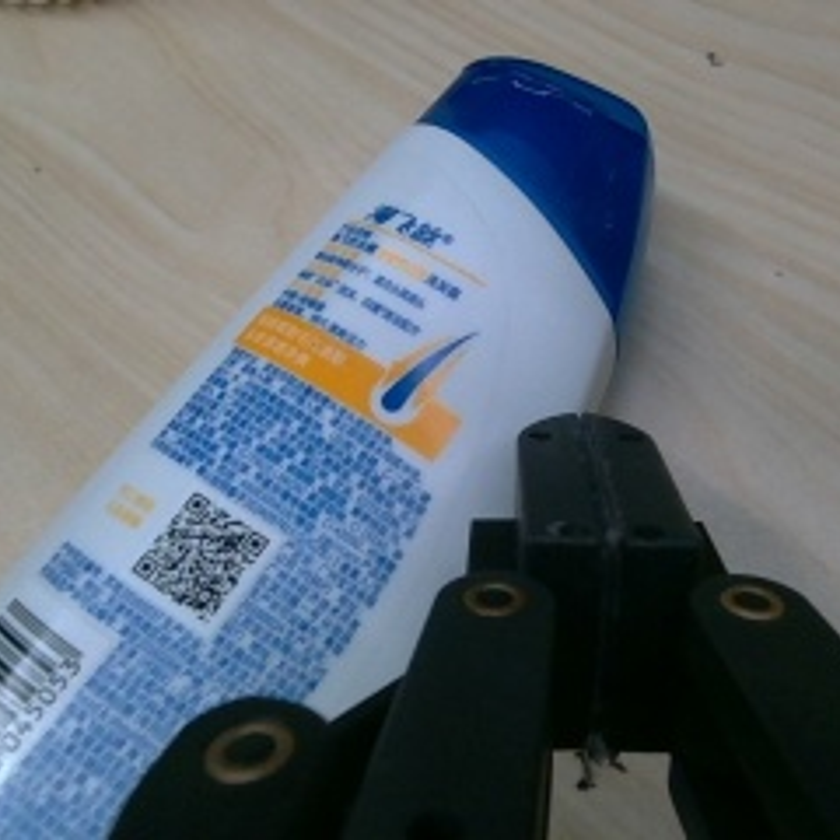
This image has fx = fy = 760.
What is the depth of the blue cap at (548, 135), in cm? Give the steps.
Real size ≈ 4.3 cm
Endpoints: (477, 63), (646, 235)
Size in the image = sqrt((646 - 477)^2 + (235 - 63)^2) = 241 px
Depth = focal length * real size / size in the image = 760 * 4.3 / 241 = 13.6 cm
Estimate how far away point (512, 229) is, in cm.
11.6
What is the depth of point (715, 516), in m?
0.127
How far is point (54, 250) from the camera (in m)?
0.166
